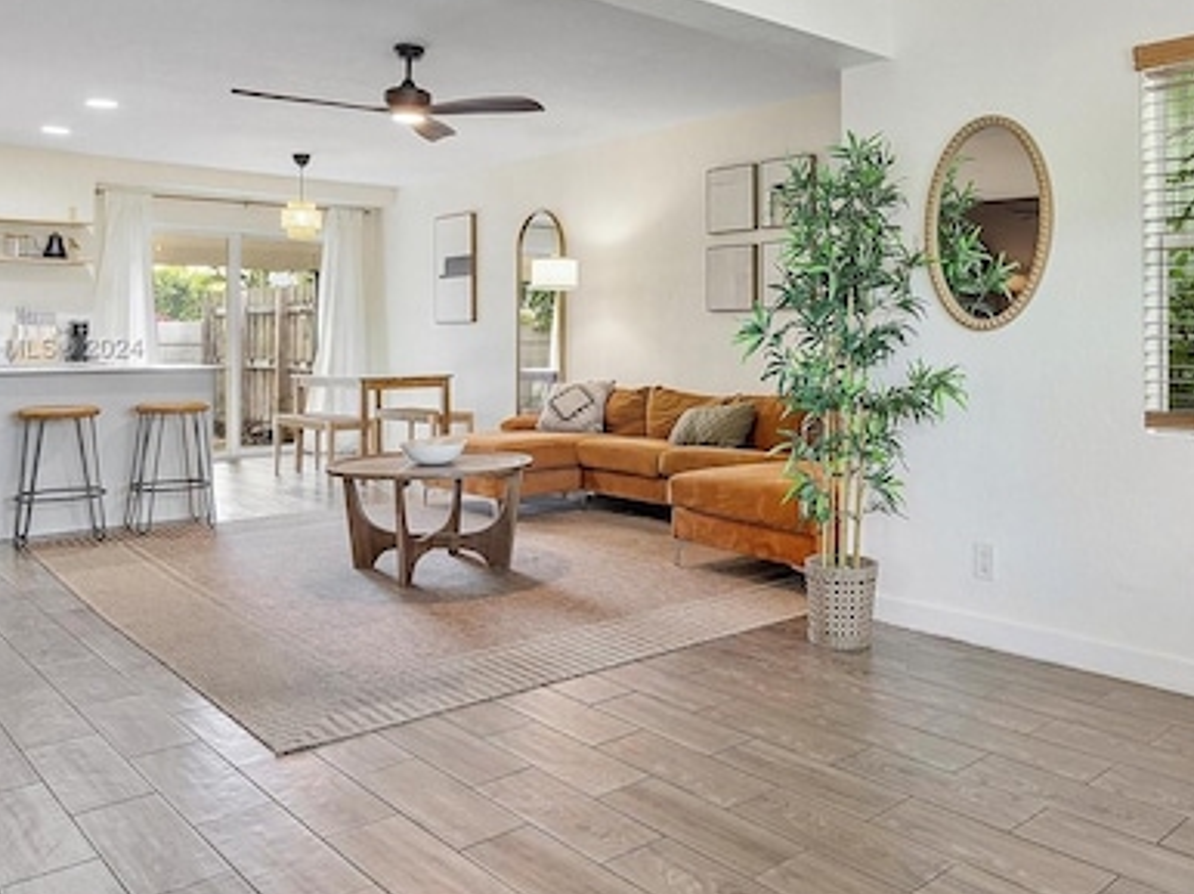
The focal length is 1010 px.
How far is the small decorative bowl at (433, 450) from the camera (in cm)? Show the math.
Opposite edges: (403, 451), (464, 446)
Physical span ≈ 29.4 cm
Span in the image = √((464 - 403)² + (451 - 446)²) = 61 px
Distance = focal length · physical span / span in the image = 1010 · 29.4 / 61 = 486.8 cm
